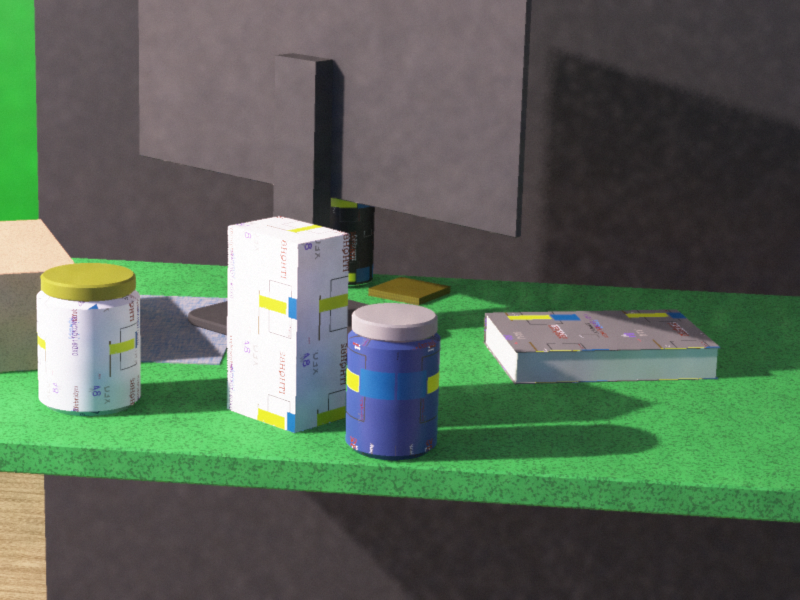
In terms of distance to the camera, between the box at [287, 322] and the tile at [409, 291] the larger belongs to the tile.
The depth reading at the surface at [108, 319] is 1.7m.
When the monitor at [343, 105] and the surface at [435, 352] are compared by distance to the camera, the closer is the surface at [435, 352].
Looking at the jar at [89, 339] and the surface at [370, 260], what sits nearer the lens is the jar at [89, 339].
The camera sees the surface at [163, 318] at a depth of 2.0m.
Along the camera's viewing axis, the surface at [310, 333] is 1.6m out.
